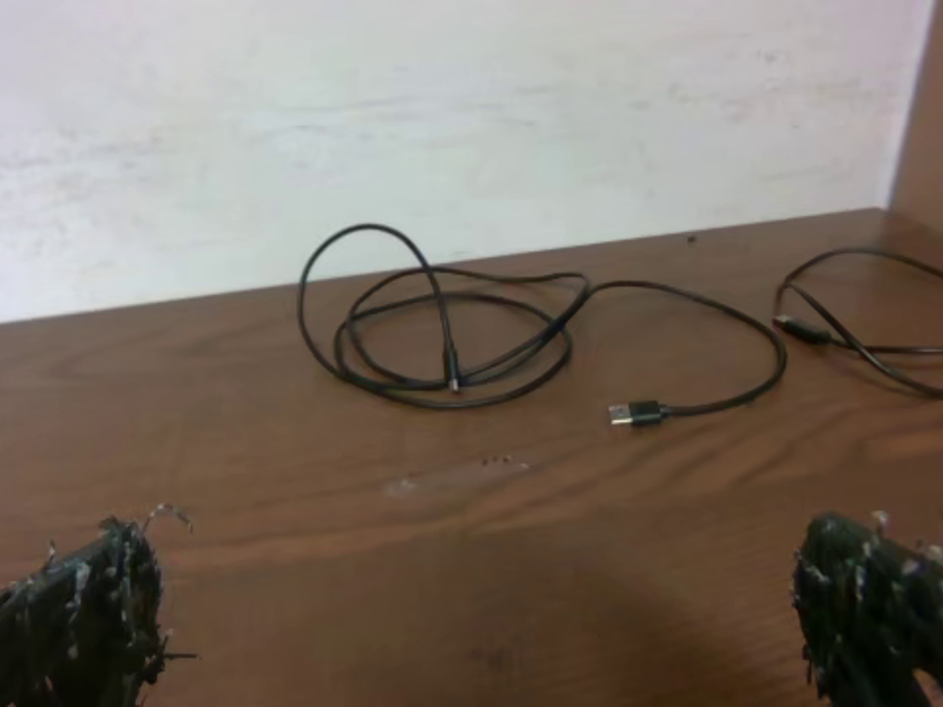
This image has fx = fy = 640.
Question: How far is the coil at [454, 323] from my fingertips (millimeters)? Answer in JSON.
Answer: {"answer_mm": 429}

